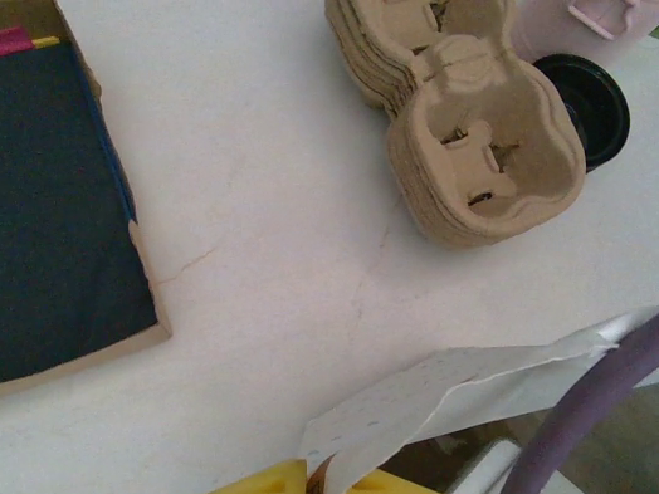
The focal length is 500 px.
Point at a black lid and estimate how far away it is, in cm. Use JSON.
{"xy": [592, 107], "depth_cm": 37.5}
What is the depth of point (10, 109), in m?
0.304
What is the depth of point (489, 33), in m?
0.314
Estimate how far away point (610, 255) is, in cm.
39.0
